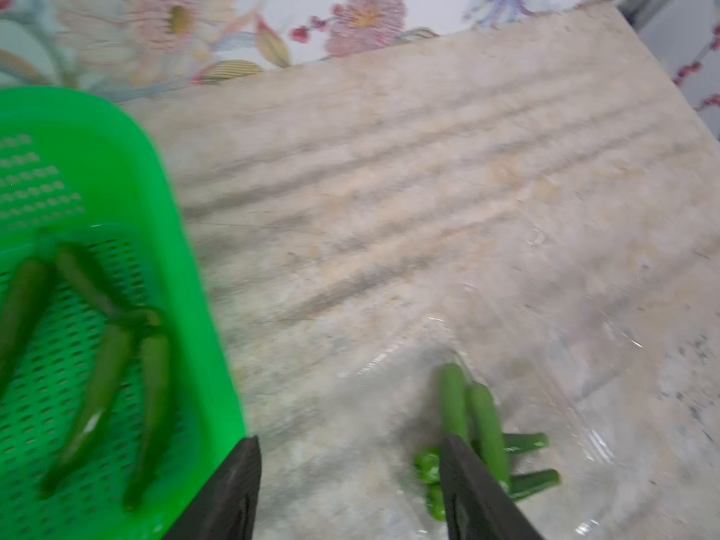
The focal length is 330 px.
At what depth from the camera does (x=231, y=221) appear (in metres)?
0.28

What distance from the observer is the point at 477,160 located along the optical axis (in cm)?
35.7

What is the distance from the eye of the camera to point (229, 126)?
0.31 m

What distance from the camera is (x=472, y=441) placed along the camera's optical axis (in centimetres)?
24.7

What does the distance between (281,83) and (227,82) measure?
51mm

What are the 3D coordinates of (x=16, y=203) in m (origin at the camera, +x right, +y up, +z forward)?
(-0.229, 0.041, 0.218)

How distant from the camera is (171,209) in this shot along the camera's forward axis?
18.0cm

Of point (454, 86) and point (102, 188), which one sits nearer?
point (102, 188)

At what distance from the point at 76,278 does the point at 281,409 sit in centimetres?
16.6

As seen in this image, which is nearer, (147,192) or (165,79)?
(147,192)

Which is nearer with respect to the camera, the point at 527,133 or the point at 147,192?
the point at 147,192

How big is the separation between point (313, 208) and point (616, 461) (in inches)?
12.98

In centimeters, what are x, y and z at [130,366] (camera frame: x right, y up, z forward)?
(-16.2, -6.4, 23.4)

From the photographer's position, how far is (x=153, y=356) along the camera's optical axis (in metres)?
0.22

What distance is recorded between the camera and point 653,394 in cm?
31.4

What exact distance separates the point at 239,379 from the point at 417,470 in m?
0.15

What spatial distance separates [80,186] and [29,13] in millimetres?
109

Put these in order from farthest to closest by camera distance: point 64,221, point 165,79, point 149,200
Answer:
1. point 165,79
2. point 64,221
3. point 149,200

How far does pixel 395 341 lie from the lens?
282 millimetres

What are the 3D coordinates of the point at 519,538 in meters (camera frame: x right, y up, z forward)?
(0.029, -0.046, 0.062)

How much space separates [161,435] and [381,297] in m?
0.18

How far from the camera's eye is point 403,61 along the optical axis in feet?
1.24

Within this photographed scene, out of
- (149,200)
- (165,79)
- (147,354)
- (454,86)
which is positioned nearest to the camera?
(149,200)
